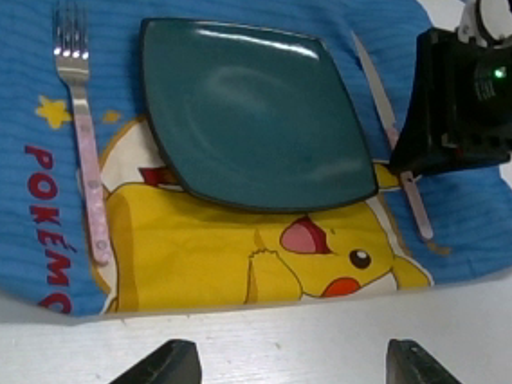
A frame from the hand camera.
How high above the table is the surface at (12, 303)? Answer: It's 0.000 m up.
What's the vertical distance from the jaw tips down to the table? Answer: I'd estimate 0.288 m.
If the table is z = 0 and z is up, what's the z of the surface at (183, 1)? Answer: It's 0.020 m up.
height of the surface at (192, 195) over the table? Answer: Its height is 0.020 m.
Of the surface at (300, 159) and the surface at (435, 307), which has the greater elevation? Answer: The surface at (300, 159) is higher.
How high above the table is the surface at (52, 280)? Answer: It's 0.022 m up.
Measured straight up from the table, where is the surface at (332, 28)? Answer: Its height is 0.022 m.
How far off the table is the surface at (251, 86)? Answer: Its height is 0.022 m.
